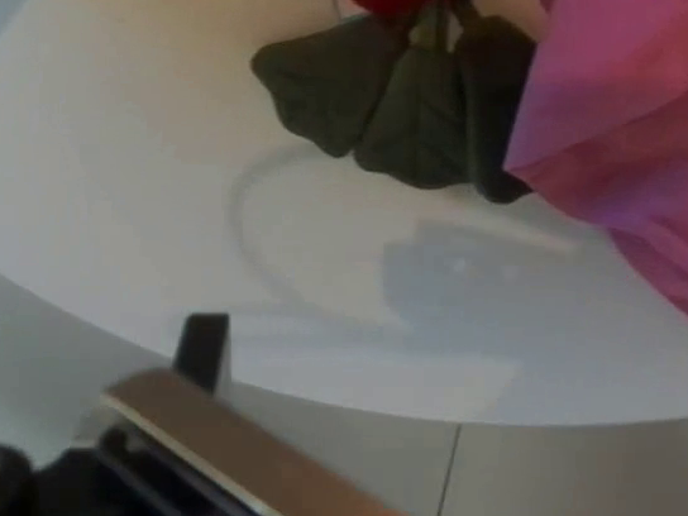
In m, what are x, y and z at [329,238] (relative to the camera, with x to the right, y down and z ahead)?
(-0.008, -0.011, 0.502)

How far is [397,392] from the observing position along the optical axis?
0.552 meters

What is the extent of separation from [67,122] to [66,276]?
11.5 centimetres

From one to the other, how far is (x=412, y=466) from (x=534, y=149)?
0.275 m

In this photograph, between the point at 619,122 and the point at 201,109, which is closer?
the point at 619,122

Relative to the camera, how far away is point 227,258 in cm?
53.2

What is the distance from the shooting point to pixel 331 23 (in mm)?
428

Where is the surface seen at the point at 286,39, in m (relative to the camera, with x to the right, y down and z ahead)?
(-0.028, -0.105, 0.439)

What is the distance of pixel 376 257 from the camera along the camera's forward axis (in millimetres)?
500

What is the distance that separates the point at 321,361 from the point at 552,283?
151mm

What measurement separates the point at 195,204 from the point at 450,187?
146 mm

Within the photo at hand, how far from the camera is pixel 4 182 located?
1.795 feet

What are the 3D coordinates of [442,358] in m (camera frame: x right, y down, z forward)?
(0.055, 0.056, 0.527)

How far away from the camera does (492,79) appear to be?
15.65 inches

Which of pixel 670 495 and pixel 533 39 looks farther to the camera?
pixel 670 495

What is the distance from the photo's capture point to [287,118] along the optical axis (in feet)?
1.476

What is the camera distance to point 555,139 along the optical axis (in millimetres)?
379

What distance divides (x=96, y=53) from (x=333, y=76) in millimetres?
134

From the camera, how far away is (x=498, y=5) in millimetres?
400

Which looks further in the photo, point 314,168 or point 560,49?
point 314,168

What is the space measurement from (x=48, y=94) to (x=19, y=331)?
19.5 cm
